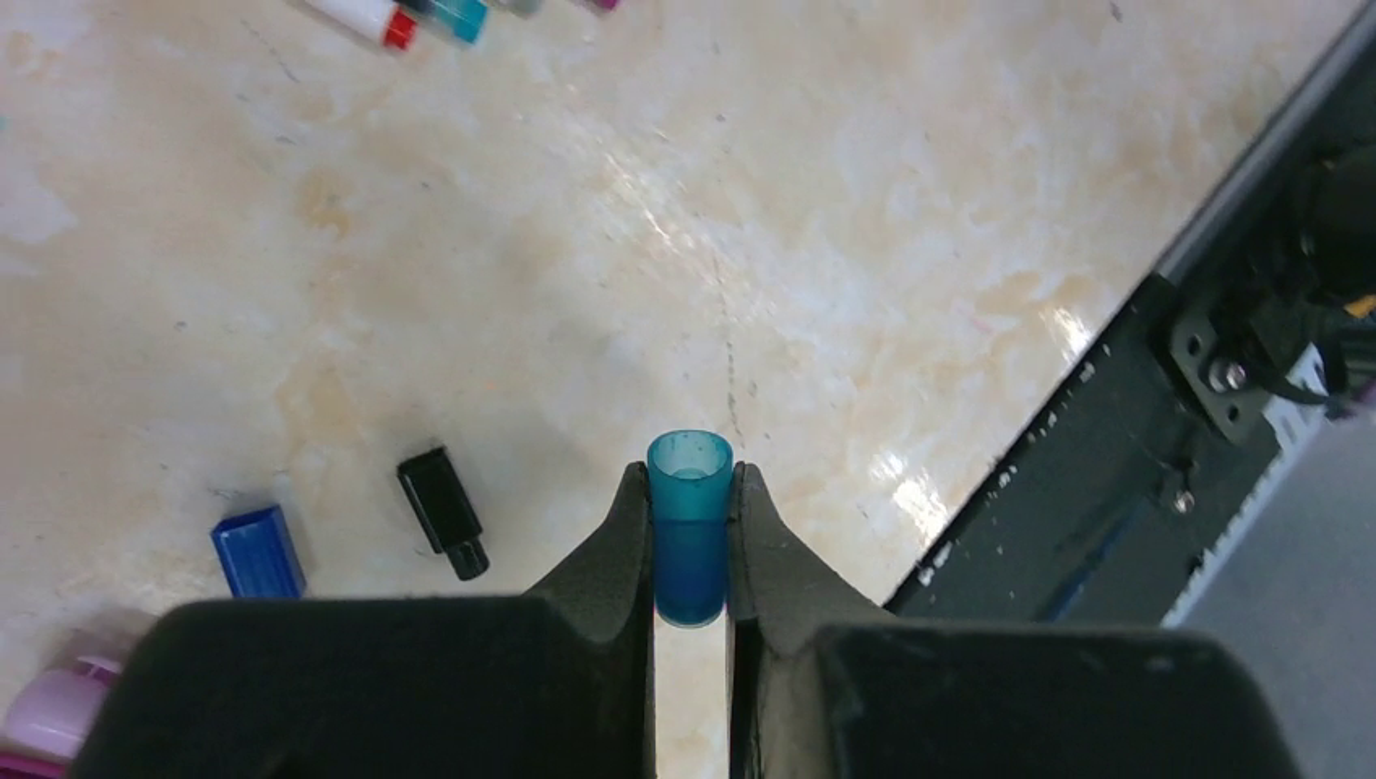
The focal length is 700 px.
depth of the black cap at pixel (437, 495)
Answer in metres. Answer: 0.172
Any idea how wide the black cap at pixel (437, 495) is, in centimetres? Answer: 1.3
